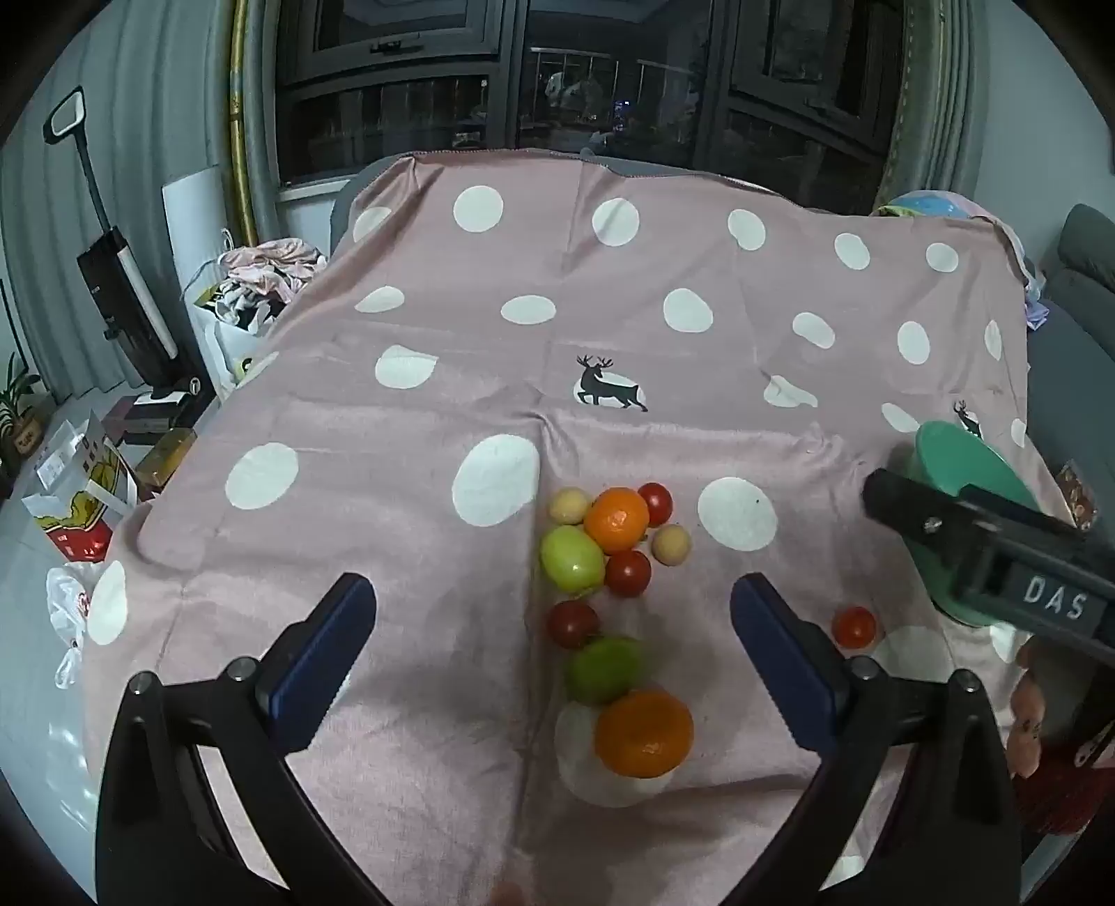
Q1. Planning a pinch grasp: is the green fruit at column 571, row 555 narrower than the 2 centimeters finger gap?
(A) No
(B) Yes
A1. (A) No

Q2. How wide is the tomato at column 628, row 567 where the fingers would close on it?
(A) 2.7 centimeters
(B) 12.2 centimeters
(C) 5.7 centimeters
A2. (A) 2.7 centimeters

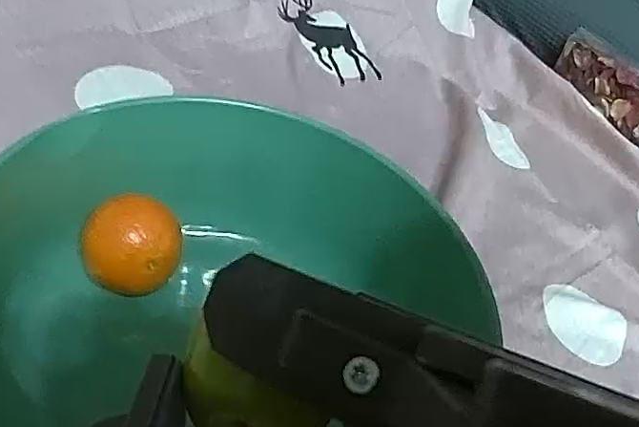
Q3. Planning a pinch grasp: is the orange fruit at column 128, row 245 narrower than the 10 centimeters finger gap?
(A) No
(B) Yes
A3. (B) Yes

